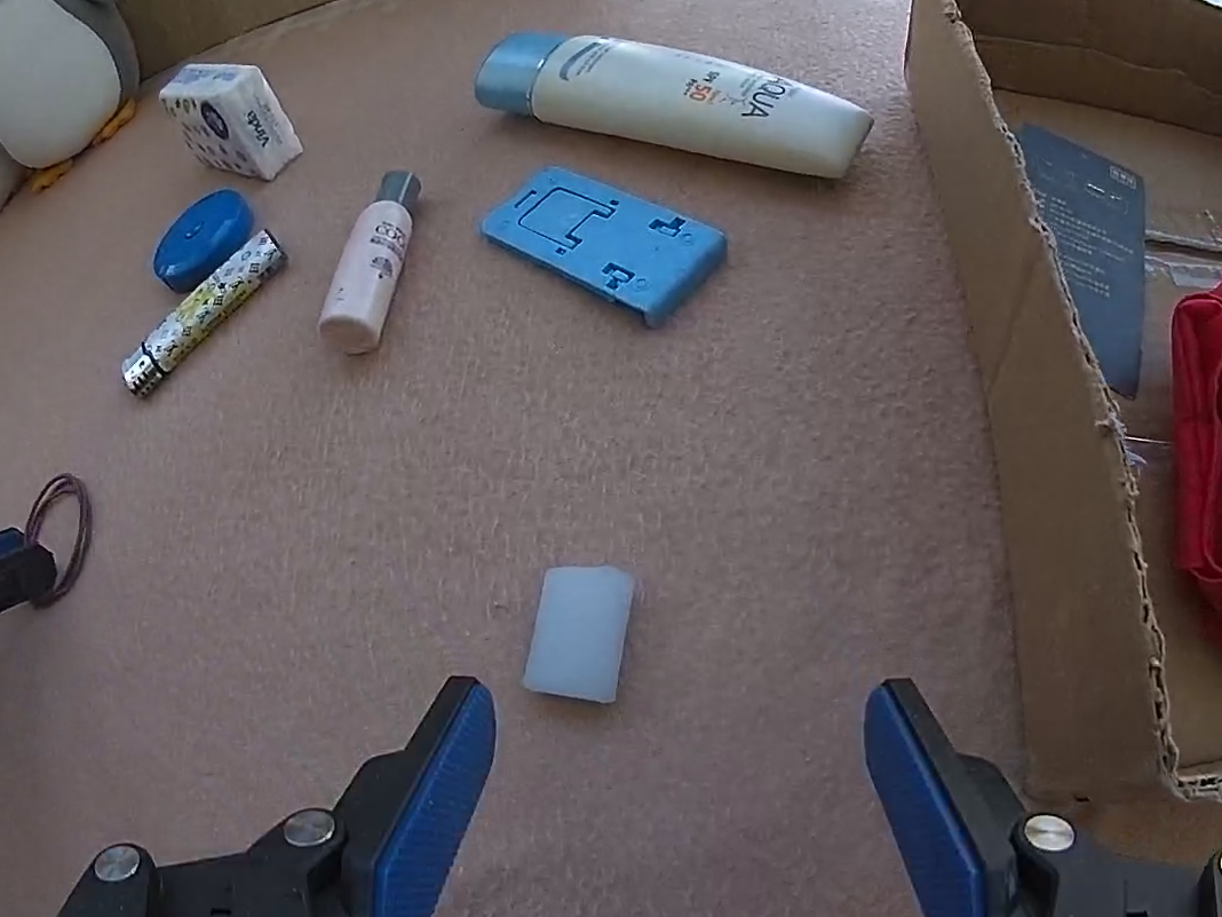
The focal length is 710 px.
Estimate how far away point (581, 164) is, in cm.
22.6
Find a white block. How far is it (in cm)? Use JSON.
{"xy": [579, 632], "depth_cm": 15.4}
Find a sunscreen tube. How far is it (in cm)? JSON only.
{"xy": [697, 101], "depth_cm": 20.0}
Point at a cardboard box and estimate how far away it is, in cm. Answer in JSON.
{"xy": [1029, 353], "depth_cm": 13.3}
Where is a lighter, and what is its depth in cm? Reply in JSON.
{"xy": [211, 309], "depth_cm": 21.4}
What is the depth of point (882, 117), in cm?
22.3
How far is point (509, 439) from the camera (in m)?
0.186
